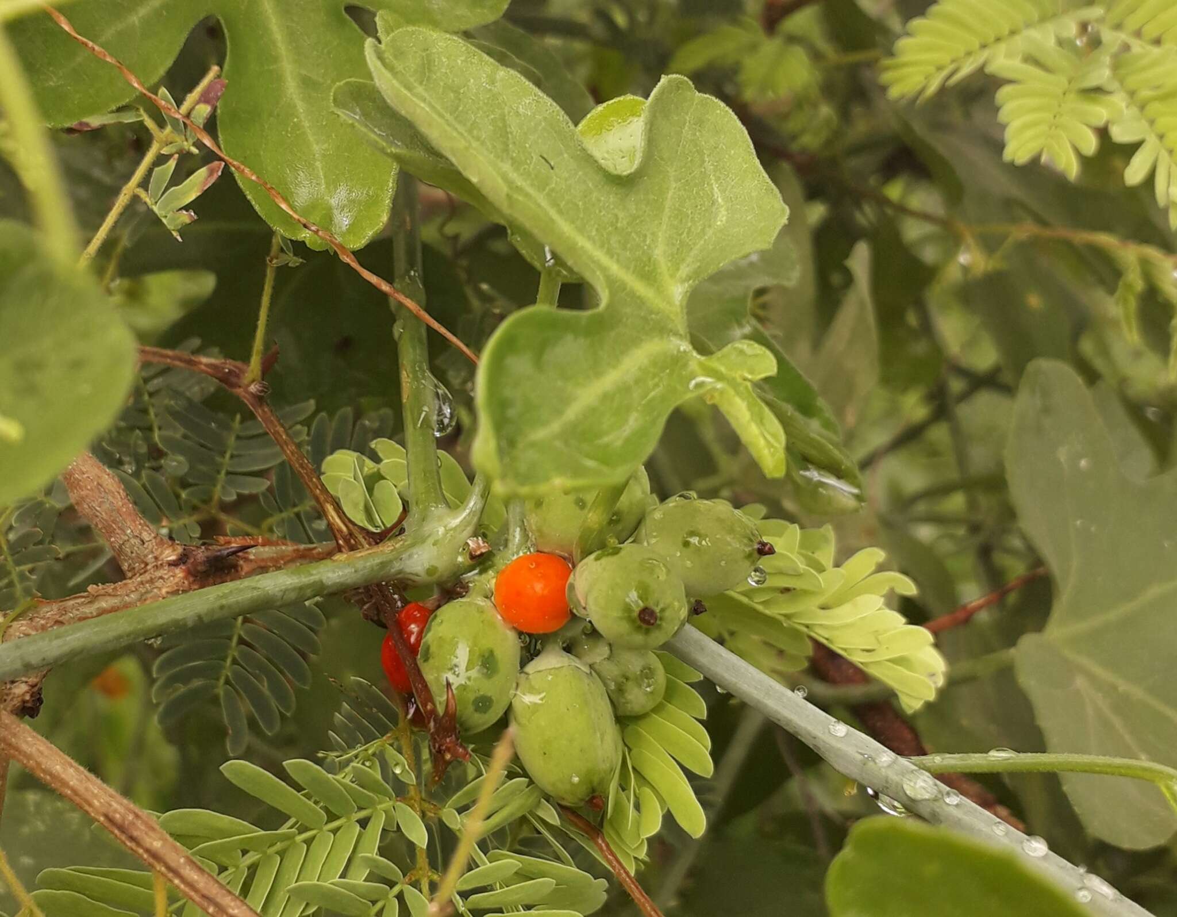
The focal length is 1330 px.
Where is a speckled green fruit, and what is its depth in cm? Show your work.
Position in the image: (565, 728)
Endpoints: (545, 649), (584, 803)
Span in the image = sqrt((584 - 545)^2 + (803 - 649)^2) = 159 px
Actual span ≈ 1.7 cm
Depth = focal length * actual span / span in the image = 1330 * 1.7 / 159 = 14.2 cm
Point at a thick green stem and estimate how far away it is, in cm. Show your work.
Position in the image: (413, 360)
Endpoints: (403, 173), (417, 526)
Span in the image = sqrt((417 - 403)^2 + (526 - 173)^2) = 353 px
Actual span ≈ 4.4 cm
Depth = focal length * actual span / span in the image = 1330 * 4.4 / 353 = 16.6 cm
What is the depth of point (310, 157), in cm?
16.9
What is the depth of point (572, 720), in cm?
14.4
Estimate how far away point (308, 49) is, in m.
0.176
